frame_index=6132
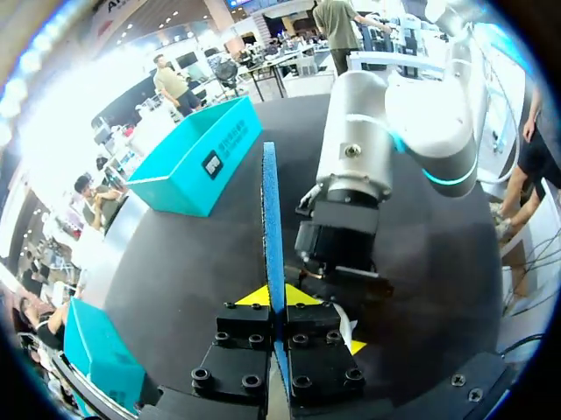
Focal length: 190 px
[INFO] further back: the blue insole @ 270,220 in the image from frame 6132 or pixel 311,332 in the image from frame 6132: blue insole @ 270,220 in the image from frame 6132
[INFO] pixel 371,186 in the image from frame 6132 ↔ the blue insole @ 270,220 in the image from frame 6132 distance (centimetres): 13
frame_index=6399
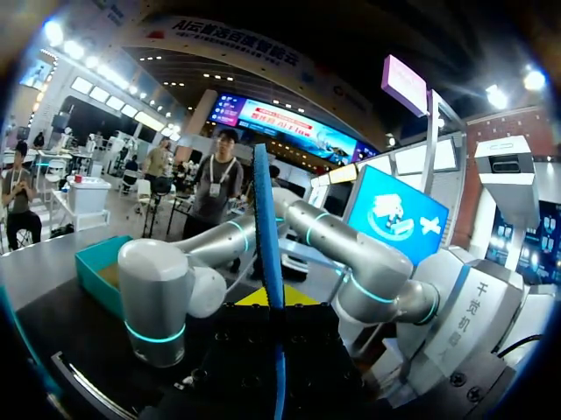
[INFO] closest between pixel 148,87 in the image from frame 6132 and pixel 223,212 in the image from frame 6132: pixel 223,212 in the image from frame 6132
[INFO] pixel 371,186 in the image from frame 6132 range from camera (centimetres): 18
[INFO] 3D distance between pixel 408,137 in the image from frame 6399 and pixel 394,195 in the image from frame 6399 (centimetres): 410
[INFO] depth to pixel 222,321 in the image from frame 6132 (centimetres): 7
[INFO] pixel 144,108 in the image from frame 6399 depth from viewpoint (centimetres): 476
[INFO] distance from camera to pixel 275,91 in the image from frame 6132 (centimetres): 279
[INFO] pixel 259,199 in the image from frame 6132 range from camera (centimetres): 39
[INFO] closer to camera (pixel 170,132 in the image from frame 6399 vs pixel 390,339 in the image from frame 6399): pixel 390,339 in the image from frame 6399
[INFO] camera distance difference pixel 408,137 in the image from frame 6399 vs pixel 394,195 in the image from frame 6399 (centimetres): 252
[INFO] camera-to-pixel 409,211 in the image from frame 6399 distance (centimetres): 136
